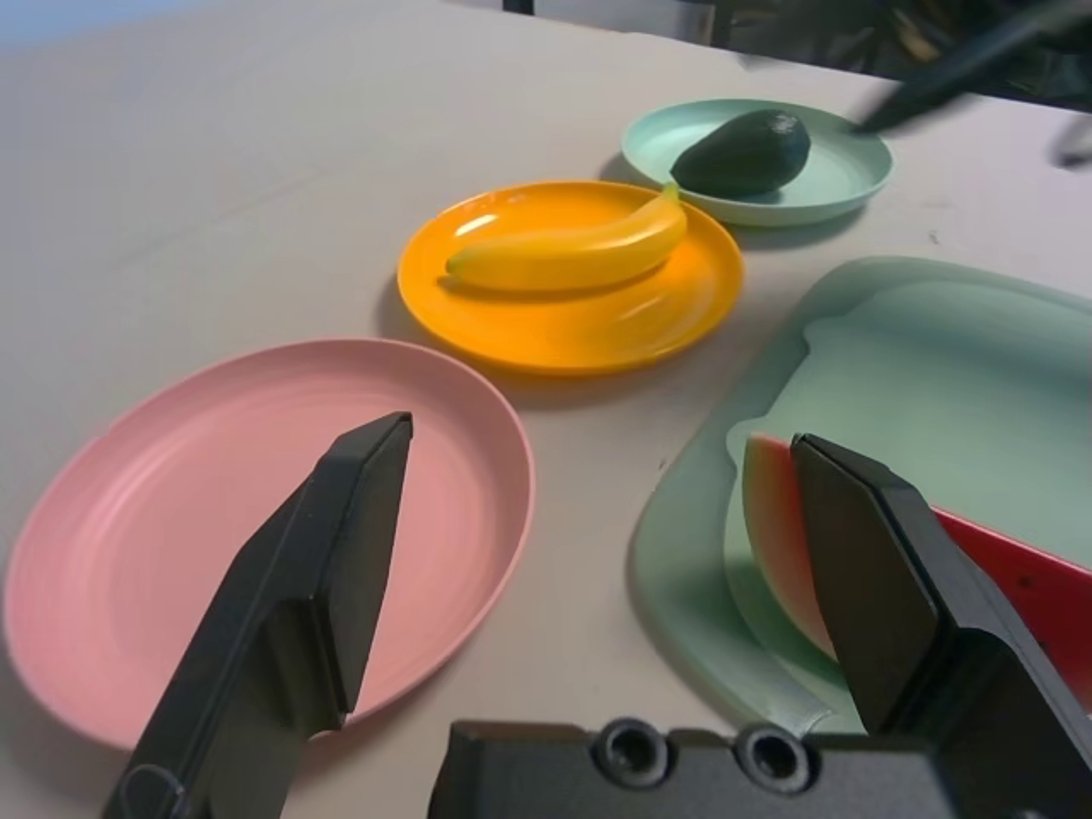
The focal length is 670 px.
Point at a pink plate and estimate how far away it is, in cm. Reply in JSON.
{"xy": [127, 546], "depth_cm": 26.8}
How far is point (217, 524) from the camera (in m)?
0.280
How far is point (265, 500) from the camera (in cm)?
29.1
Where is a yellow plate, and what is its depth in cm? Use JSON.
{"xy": [620, 328], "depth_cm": 36.9}
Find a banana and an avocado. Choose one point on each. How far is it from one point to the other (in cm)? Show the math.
Banana: pixel (604, 255), depth ≈ 38.5 cm
Avocado: pixel (756, 152), depth ≈ 44.9 cm
Offset across the image ≈ 13.7 cm
Depth offset = 44.9 − 38.5 = 6.4 cm
Straight-line distance = √(offset across the image² + depth offset²) = √(13.7² + 6.4²) = 15.1 cm
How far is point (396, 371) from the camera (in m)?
0.330
